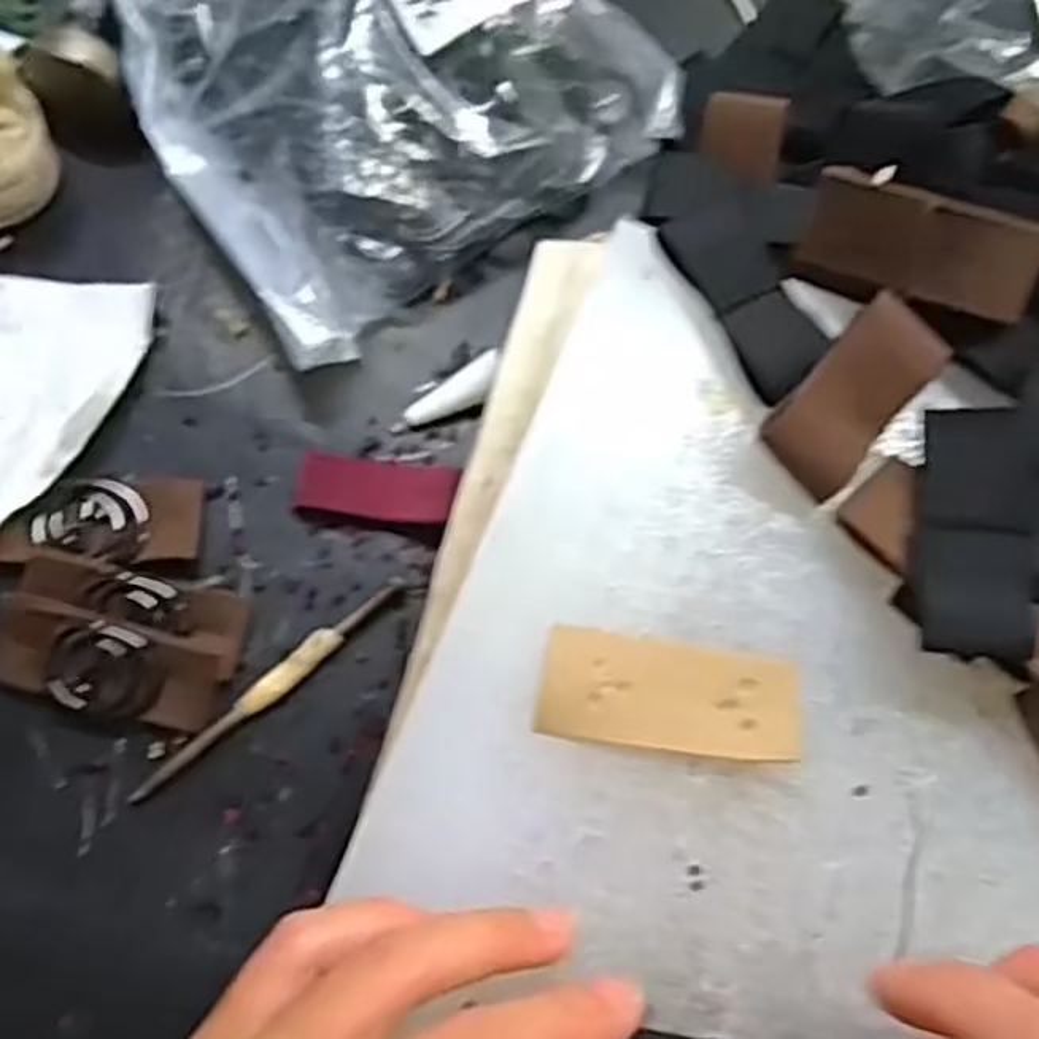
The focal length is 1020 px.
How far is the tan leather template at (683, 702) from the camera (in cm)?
25.1
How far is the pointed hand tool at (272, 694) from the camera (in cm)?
29.0
